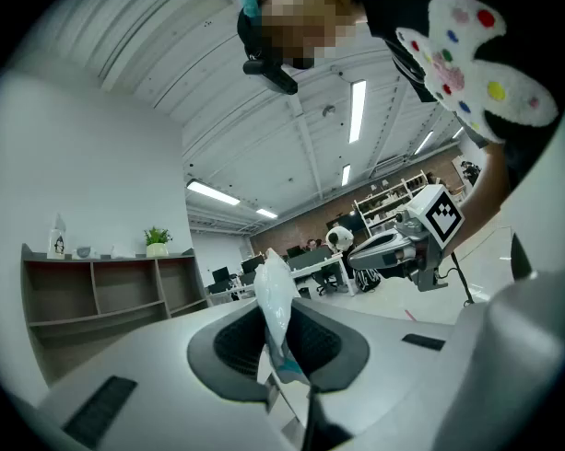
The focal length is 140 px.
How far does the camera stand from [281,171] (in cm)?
312.0

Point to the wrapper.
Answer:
[273, 293]

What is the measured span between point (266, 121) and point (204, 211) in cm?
240.5

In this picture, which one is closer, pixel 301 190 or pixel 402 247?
pixel 402 247

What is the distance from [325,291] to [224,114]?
3.682 m

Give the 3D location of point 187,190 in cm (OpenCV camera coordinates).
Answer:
(-174.0, -66.3, 224.3)

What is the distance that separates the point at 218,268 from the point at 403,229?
4681 millimetres

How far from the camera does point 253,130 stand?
179.3cm

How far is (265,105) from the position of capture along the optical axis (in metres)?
1.478

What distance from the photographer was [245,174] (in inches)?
106.75

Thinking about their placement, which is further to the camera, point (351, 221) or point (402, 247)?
point (351, 221)

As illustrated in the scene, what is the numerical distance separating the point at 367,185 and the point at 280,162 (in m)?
3.859

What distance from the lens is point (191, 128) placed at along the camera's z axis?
52.98 inches

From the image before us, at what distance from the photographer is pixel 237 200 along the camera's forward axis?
8.741 ft

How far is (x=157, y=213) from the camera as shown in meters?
0.736

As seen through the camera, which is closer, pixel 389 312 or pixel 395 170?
pixel 389 312

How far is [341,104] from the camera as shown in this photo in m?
1.751

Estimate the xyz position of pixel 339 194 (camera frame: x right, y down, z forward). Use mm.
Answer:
(2136, -1161, 4986)
